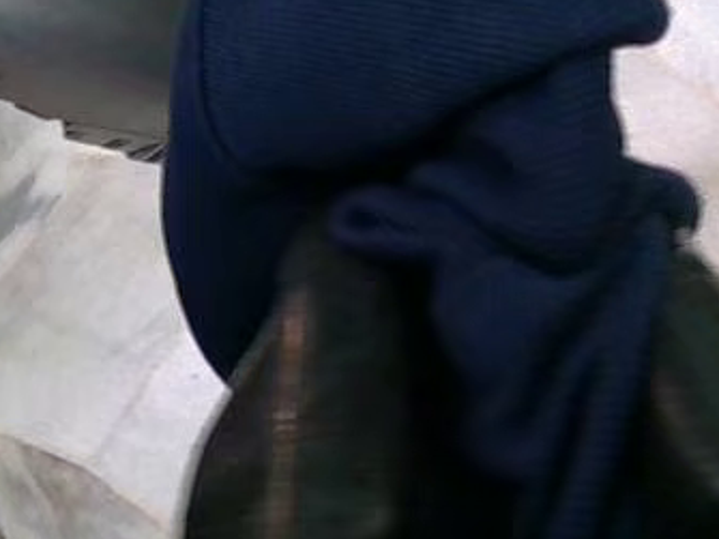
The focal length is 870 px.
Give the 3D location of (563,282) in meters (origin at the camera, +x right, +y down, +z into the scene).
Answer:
(0.016, 0.001, 0.066)

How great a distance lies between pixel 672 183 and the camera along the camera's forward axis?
0.236 ft

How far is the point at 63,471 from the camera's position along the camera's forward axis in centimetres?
94.6

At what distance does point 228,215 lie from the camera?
0.097 m

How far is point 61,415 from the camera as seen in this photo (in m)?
0.971

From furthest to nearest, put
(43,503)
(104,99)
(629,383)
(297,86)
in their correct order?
1. (43,503)
2. (104,99)
3. (297,86)
4. (629,383)

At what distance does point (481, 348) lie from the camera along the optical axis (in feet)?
0.219

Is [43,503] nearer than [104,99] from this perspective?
No

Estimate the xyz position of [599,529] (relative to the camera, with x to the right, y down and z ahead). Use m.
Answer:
(0.017, 0.018, 0.061)

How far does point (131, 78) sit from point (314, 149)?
0.221 metres

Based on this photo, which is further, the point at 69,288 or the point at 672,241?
the point at 69,288

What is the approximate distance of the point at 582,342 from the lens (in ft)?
0.213

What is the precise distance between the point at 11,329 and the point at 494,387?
3.451 ft

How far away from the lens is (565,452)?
2.50 inches

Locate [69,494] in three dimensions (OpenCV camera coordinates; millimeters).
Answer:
(-307, 239, 934)

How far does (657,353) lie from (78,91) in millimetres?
256

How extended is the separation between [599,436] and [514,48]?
0.031 metres

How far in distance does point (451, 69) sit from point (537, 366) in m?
0.025

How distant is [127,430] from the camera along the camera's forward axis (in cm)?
94.1

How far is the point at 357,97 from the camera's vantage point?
0.256ft

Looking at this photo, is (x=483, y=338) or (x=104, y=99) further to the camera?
(x=104, y=99)

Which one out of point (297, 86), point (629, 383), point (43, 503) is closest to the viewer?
point (629, 383)
